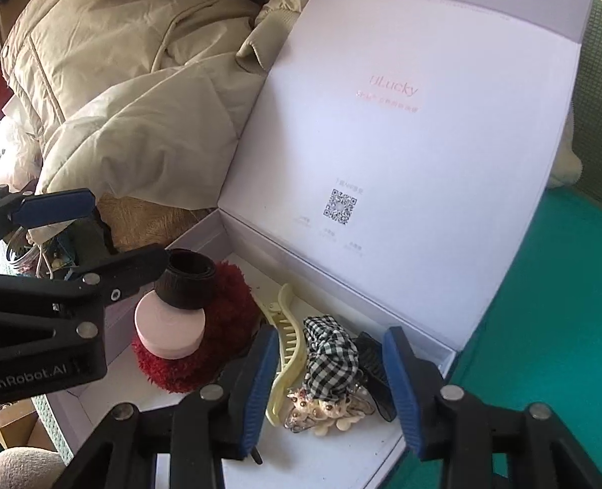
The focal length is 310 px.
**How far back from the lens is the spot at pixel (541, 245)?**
274 mm

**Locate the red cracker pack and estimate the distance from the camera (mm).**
I'd need a view that shows the red cracker pack, and this one doesn't.

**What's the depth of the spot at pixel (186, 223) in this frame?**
298 mm

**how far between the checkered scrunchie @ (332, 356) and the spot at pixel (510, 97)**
187 mm

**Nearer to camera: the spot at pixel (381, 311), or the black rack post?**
This image doesn't seem to have a black rack post in it.

